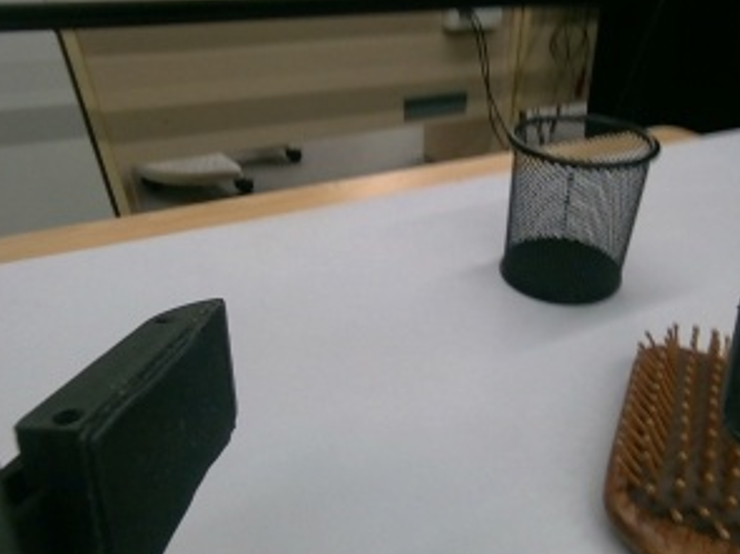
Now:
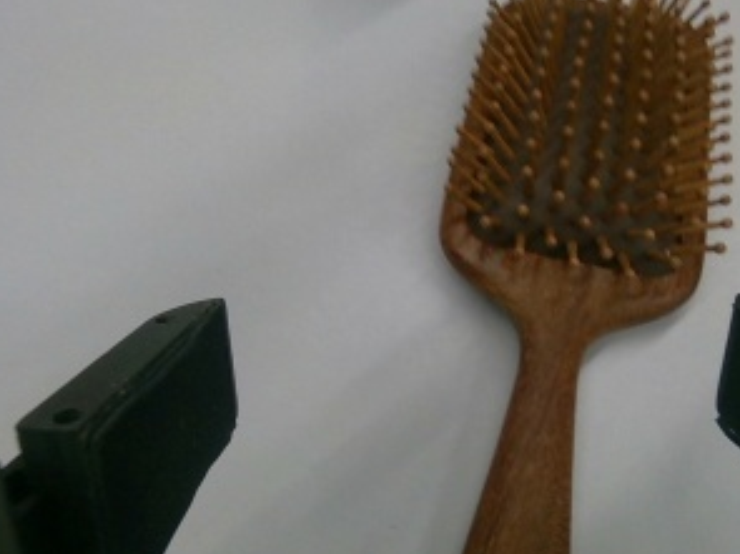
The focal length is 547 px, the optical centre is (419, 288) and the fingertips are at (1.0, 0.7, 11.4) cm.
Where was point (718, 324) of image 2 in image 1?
out of view
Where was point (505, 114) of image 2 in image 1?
[659, 416]
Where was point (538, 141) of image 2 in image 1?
[688, 437]
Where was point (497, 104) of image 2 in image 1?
[654, 408]
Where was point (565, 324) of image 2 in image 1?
out of view
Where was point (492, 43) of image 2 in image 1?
[644, 371]
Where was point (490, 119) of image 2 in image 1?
[646, 418]
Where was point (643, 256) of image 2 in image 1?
out of view
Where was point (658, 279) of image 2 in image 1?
out of view
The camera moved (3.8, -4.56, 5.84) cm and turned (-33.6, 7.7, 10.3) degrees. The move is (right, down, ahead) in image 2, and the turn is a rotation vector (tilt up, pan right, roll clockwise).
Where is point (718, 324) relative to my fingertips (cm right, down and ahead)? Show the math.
Same point in image 1: out of view, so can't triangulate
Estimated depth ≈ 17.2 cm
Right of the camera = (x − centre x) × depth ÷ focal length = (718 − 419) × 17.2 ÷ 547 = 9.4 cm
Down from the camera = (y − centre y) × depth ÷ focal length = (324 − 288) × 17.2 ÷ 547 = 1.1 cm
Offset = (right, down, depth) − fingertips = (9.4, 1.1, 17.2) − (1.0, 0.7, 11.4) = (8.4, 0.4, 5.8) cm
Between the fingers? no
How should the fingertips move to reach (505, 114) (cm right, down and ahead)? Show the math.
Same point in image 1: (659, 416)
Lens distortion: small
Without the rotation = (659, 416) rotated by (33.6, -7.7, -10.3) degrees = (575, 47)
Shift in x = 575 − 505 = 70 px
Pixels from centre = 575 − 419 = 156 px
Depth = (focal length × move right − pixels from centre × move ahead) ÷ shift = (547 × 3.8 − 156 × 5.84) ÷ 70 = (2078.6 − 911.04) ÷ 70 = 1167.56 ÷ 70 = 16.7 cm
Right of the camera = (x − centre x) × depth ÷ focal length = (505 − 419) × 16.7 ÷ 547 = 2.6 cm
Down from the camera = (y − centre y) × depth ÷ focal length = (114 − 288) × 16.7 ÷ 547 = -5.3 cm
Offset = (right, down, depth) − fingertips = (2.6, -5.3, 16.7) − (1.0, 0.7, 11.4) = (1.6, -6.0, 5.3) cm
Between the fingers? no
